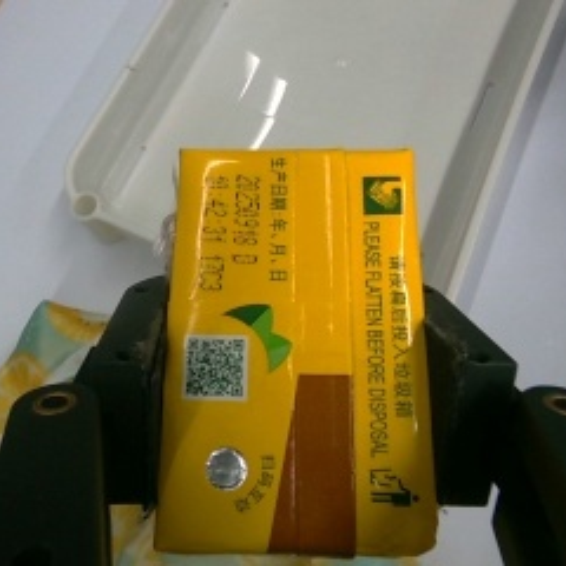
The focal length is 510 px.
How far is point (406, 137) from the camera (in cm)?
29.7
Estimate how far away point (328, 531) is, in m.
0.075
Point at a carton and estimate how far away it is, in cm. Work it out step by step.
Position in the image: (295, 354)
Edges: (168, 352), (423, 352)
Span in the image = 423 − 168 = 255 px
Real span ≈ 4.1 cm
Distance = focal length × real span / span in the image = 510 × 4.1 / 255 = 8.2 cm
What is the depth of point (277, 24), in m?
0.327
